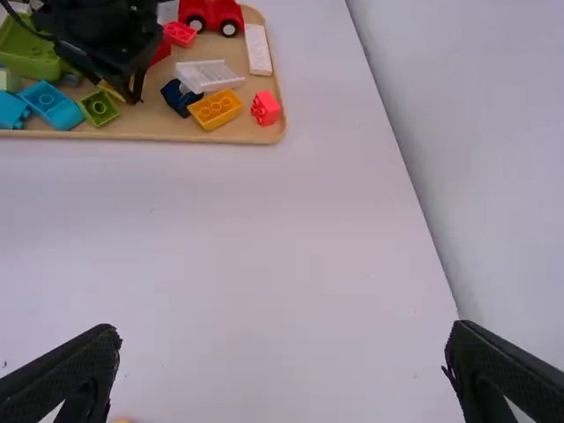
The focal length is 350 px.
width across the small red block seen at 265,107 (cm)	3.8
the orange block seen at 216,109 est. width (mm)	40
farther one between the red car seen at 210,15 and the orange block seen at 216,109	red car
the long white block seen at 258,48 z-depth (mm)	507
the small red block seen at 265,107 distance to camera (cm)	43.8
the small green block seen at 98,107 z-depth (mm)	388
